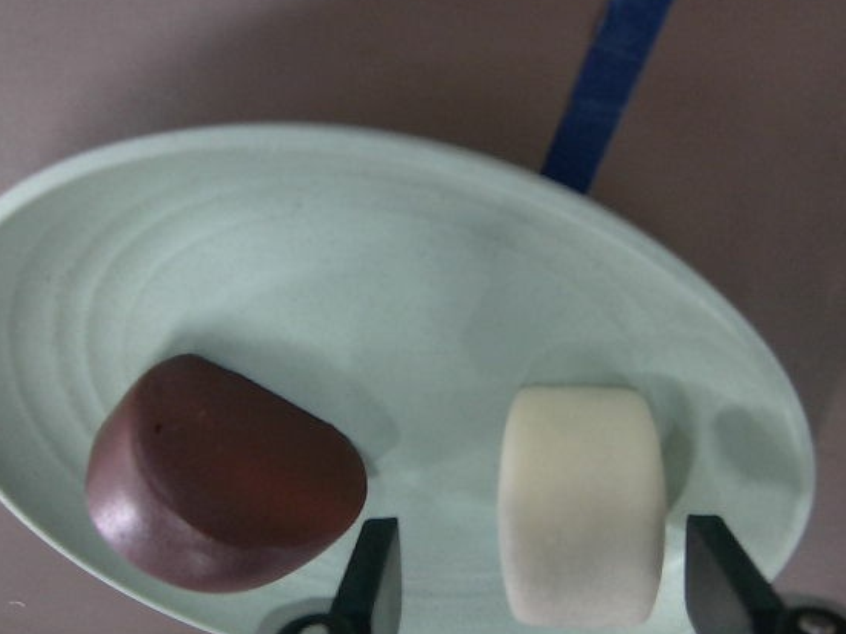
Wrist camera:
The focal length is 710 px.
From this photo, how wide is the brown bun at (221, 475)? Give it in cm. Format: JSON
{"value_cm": 5.8}
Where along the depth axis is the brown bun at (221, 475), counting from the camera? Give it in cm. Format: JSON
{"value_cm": 15.6}
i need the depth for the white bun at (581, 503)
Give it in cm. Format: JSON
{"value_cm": 14.7}
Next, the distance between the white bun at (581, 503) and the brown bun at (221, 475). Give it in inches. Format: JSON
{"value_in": 3.1}
